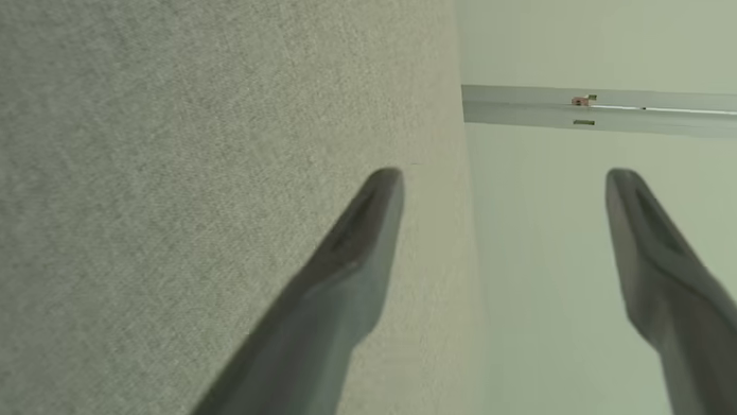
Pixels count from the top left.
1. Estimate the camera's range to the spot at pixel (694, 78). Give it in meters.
Roughly 0.652 meters from the viewpoint.
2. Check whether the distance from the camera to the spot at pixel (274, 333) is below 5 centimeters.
Nope
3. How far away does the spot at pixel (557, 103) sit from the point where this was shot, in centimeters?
Maybe 76.4 centimeters.
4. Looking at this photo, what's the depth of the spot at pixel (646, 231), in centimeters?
8.0 centimeters from the camera.
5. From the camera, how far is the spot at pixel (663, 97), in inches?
Roughly 27.0 inches from the viewpoint.
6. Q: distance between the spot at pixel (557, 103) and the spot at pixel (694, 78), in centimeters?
About 20.4 centimeters apart.
